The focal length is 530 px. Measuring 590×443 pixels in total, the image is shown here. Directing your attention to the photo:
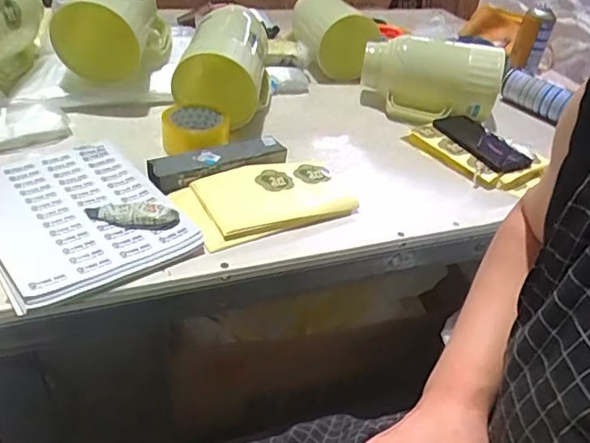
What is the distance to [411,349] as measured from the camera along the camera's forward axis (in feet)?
3.302

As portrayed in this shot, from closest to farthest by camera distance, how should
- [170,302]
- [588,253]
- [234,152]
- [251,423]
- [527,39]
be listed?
[588,253] < [170,302] < [234,152] < [251,423] < [527,39]

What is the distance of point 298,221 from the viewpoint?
2.245 ft

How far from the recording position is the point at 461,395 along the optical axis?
0.383 meters

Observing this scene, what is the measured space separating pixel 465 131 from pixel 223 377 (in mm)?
592

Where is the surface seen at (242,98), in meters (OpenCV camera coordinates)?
(-0.105, -0.246, 1.059)

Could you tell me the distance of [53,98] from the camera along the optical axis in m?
0.859

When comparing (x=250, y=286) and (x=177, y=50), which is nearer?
(x=250, y=286)

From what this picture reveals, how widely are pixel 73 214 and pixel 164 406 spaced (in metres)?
0.414

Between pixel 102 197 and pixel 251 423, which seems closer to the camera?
pixel 102 197

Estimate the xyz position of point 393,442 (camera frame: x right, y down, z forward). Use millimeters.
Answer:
(66, 149, 356)

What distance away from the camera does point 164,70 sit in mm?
913

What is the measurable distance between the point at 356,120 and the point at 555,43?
0.670 metres

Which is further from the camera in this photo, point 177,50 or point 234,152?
point 177,50

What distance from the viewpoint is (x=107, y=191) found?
685 mm

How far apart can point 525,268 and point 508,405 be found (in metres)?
0.164

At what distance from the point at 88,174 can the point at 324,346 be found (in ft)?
1.606

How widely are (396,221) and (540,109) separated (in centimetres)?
51.6

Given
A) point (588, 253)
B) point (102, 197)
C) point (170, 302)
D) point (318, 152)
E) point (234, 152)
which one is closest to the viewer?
point (588, 253)

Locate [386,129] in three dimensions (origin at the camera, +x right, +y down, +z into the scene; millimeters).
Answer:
(166, -166, 953)

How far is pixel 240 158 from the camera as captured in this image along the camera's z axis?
29.88 inches

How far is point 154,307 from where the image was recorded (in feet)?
1.968

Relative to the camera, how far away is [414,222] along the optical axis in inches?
28.68
